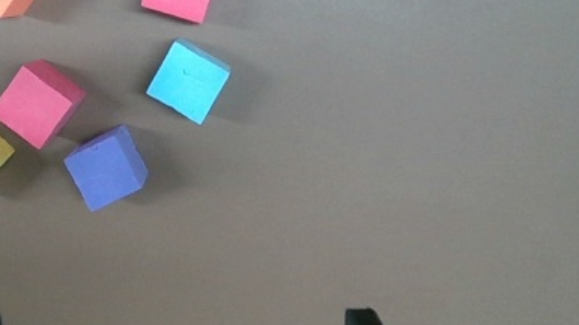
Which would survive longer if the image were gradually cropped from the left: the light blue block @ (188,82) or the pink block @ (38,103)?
The light blue block

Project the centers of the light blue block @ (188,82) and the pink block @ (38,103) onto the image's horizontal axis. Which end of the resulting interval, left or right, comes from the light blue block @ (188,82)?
Right

